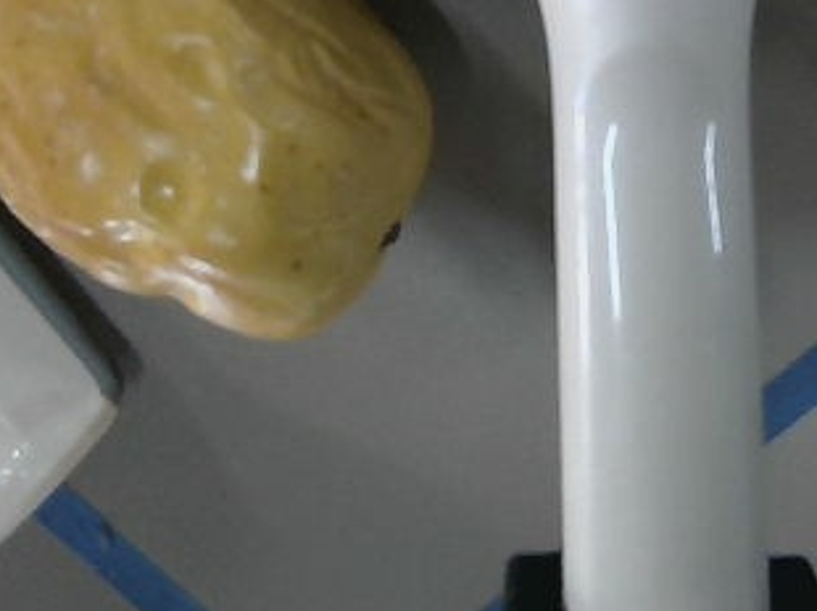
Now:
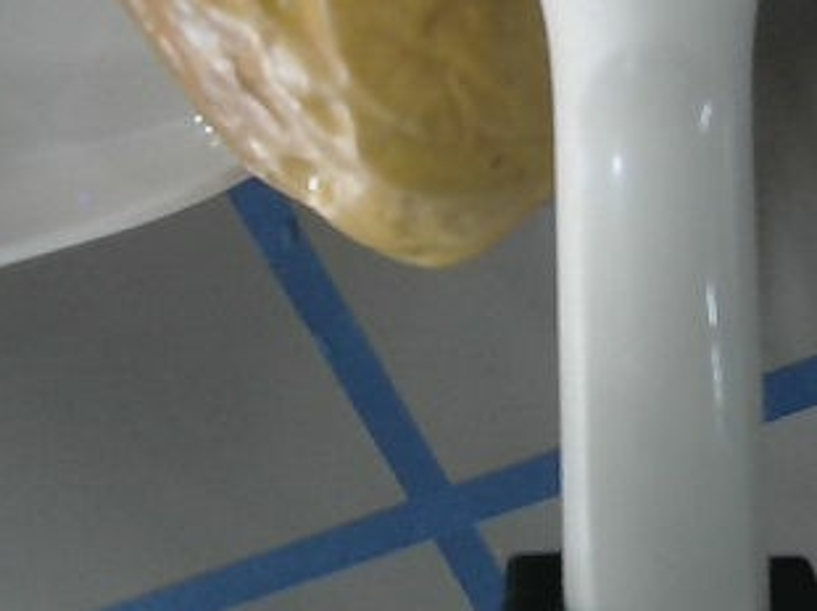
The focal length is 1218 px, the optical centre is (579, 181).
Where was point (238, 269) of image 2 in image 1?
[70, 585]
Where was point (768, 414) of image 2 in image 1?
hidden
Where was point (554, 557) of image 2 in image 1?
on the gripper
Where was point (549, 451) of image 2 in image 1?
out of view
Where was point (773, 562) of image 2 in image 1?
on the gripper
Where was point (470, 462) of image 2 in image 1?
out of view
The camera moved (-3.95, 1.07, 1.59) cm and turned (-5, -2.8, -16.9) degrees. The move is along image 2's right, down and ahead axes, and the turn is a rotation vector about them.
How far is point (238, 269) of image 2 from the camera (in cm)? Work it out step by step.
In image 1: (70, 585)
Lens distortion: small
With the camera's turn undone = (70, 585) rotated by (5, 2.8, 16.9) degrees = (71, 316)
Disparity in x = 71 − 238 = -167 px
Pixels from centre = 71 − 579 = -508 px
Depth = (focal length × move right − pixels from centre × move ahead) / disparity = (1218 × (-3.95) − (-508) × 1.59) / (-167) = (-4811.1 − (-807.72)) / (-167) = -4003.38 / (-167) = 24.0 cm
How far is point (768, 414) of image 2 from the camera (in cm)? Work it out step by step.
In image 1: hidden, so can't triangulate
Depth by eye ≈ 23.0 cm
